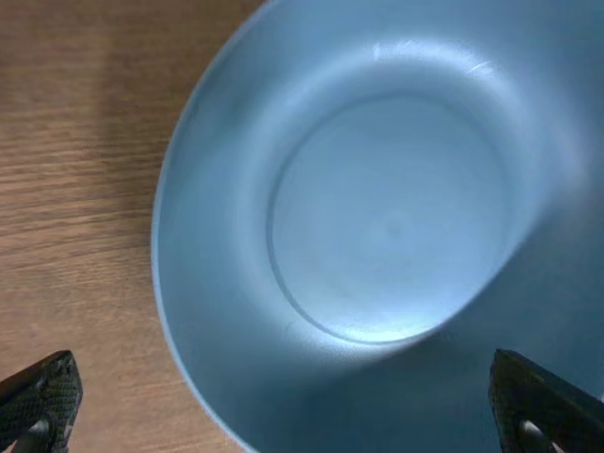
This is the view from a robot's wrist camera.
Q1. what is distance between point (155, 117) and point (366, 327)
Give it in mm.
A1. Close to 136 mm.

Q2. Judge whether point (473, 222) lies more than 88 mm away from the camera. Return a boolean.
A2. True

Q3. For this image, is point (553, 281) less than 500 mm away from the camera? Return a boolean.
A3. True

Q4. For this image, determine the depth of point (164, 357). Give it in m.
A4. It's 0.183 m away.

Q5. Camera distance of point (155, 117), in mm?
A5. Roughly 164 mm from the viewpoint.

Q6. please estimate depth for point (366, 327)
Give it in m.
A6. Estimated at 0.201 m.

